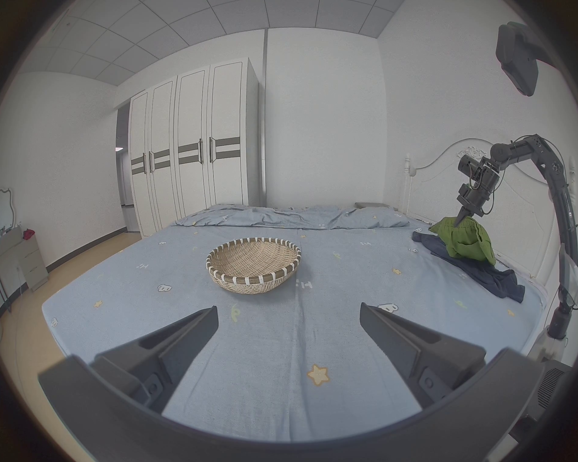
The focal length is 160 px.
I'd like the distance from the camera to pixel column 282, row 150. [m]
1.75 m.
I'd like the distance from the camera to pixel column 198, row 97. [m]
1.10 m.
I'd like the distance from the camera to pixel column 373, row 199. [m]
1.90 m.
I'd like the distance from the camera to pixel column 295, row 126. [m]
1.66 m.
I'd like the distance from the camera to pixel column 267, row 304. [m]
0.35 m.
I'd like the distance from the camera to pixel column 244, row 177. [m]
1.37 m.
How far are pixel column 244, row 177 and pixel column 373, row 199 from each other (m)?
1.60 m
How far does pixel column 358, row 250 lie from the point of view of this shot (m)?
0.62 m.
